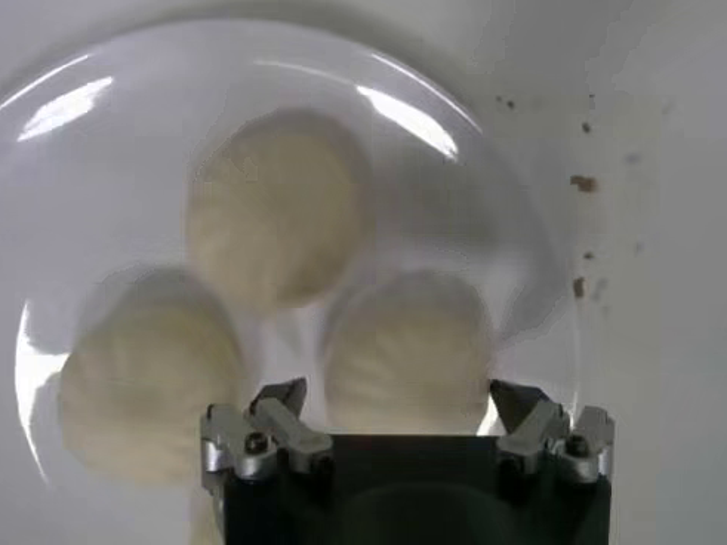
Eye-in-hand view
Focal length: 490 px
> quick check: the point at 99,405 or the point at 726,105 closer to cam?
the point at 99,405
> Roughly how far is the point at 104,430 from the point at 428,323 in the actual scene? A rough figure will do.
6 inches
> Check: the point at 384,259 nearer than 4.9 inches to camera?
no
> If I'm looking through this camera, how far away is the point at 104,430? A rough figure will do.
8 inches
> Estimate the distance between the camera and the point at 231,131. A rough figure will do.
9 inches
